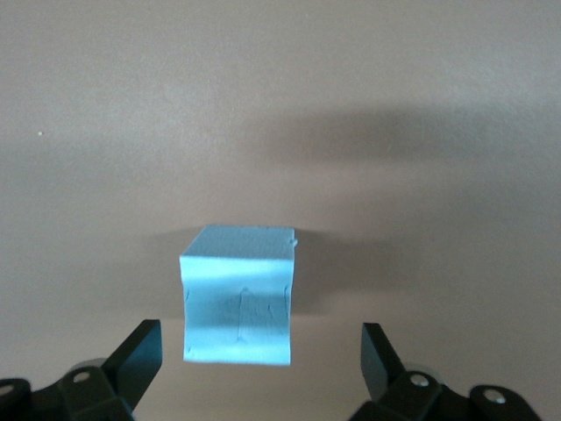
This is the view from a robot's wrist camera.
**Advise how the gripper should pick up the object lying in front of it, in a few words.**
Center it between the fingers, then close gently.

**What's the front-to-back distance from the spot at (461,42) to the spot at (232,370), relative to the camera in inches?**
The gap is 2.1 inches.

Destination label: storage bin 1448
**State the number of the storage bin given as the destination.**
1448

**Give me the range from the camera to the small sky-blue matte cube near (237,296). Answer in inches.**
Close to 6.6 inches.

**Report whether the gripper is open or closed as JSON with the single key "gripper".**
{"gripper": "open"}

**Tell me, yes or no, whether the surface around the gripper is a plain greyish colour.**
Yes, it is.

